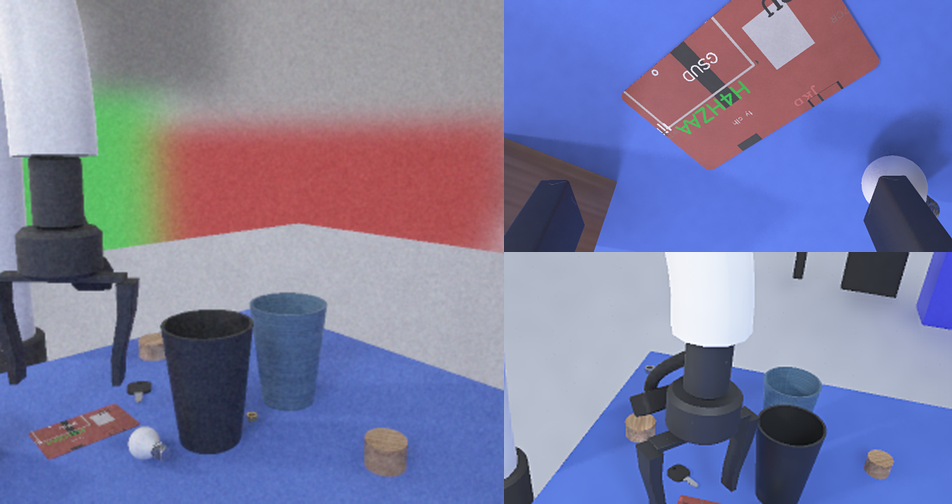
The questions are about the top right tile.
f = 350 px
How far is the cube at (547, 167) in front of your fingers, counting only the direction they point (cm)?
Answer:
4.8 centimeters
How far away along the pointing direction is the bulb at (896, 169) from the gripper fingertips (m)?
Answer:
0.036 meters
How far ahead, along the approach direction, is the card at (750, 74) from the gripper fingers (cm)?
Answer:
5.2 centimeters
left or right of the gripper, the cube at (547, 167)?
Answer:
left
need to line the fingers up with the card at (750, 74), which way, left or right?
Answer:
right
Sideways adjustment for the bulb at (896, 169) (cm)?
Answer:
7.0 centimeters right
